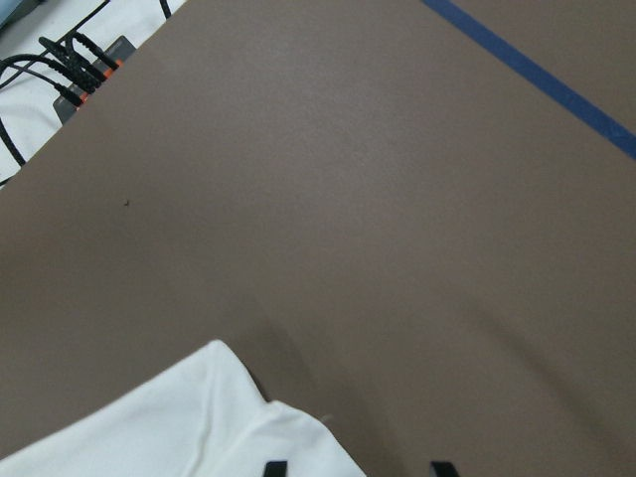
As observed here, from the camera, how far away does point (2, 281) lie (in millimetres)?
295

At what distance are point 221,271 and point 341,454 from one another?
0.116 meters

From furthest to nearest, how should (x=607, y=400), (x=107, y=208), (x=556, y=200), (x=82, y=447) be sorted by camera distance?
(x=107, y=208)
(x=82, y=447)
(x=556, y=200)
(x=607, y=400)

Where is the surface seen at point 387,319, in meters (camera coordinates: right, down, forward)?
(0.035, 0.042, 0.236)

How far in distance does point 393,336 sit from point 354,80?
14.7 cm

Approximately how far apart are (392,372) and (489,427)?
2.01 inches

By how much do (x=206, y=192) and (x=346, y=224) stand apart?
0.088 meters

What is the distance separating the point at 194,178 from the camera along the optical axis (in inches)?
11.00

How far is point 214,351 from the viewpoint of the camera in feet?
0.827

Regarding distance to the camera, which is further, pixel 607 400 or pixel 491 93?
pixel 491 93

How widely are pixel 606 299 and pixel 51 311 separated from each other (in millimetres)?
309

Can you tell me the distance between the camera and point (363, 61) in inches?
10.63

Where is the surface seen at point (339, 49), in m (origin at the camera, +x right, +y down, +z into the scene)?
(0.012, -0.112, 0.275)

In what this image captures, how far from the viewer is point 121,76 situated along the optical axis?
1.006 feet

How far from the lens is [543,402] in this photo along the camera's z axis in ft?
0.702

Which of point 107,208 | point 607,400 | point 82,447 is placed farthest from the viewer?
point 107,208

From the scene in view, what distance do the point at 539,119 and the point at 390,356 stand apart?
0.146 meters

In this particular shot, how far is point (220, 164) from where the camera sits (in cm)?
27.7

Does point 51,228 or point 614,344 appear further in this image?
point 51,228

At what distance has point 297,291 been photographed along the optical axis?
0.820 ft

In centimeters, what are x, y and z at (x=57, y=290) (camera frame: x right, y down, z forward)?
(-16.3, 3.3, 28.5)

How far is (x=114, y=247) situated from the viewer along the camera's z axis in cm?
28.2

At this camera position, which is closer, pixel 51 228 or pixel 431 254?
pixel 431 254
